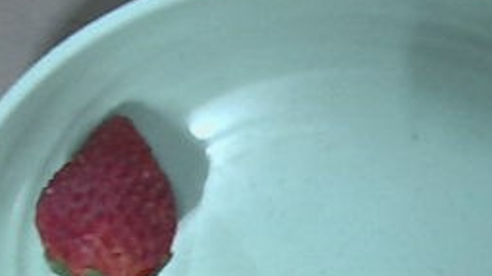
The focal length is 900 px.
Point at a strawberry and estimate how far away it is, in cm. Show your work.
Pixel: (105, 213)
Endpoints: (57, 270), (158, 169)
Size in the image = sqrt((158 - 57)**2 + (270 - 169)**2) = 143 px
Actual size ~ 3.1 cm
Depth = focal length * actual size / size in the image = 900 * 3.1 / 143 = 19.5 cm
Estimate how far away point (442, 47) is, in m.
0.180
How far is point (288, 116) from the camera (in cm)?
19.7
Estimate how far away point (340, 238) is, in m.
0.215
